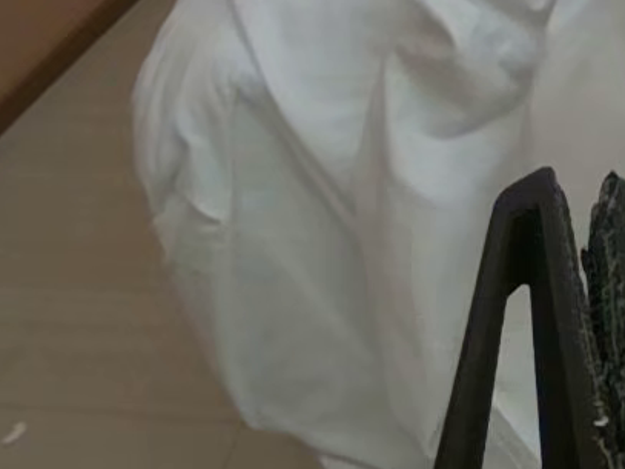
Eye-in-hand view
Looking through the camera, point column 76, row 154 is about 147.0cm away.
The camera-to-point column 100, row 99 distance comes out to 159.3cm.
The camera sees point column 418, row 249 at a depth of 40.4cm.
